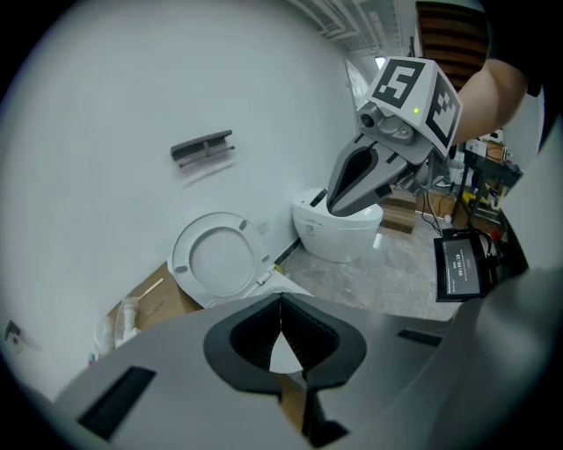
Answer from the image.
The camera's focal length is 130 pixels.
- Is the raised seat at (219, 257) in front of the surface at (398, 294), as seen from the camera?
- Yes.
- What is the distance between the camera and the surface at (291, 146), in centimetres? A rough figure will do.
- ~98 centimetres.
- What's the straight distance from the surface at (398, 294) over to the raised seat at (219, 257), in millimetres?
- ~1172 millimetres.
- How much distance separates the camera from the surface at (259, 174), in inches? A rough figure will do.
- ~33 inches.
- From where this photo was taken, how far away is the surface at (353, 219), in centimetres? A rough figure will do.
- ~80 centimetres.
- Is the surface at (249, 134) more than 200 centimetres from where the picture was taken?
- No.
